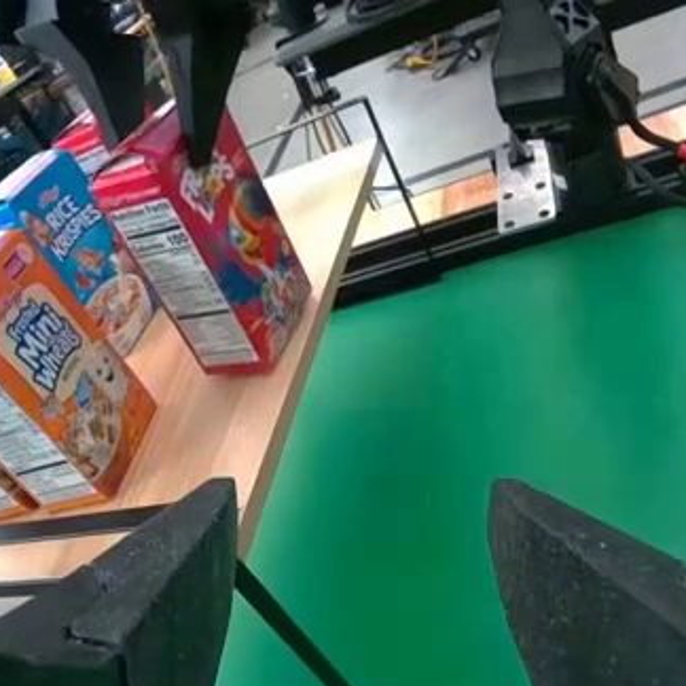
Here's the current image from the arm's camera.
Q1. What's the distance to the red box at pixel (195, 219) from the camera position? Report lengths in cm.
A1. 31.4 centimetres

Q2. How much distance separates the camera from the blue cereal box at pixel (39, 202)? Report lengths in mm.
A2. 414 millimetres

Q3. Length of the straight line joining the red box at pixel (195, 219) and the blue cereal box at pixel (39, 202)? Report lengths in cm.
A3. 15.4 centimetres

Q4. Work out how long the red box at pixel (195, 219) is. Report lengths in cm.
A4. 12.9 centimetres

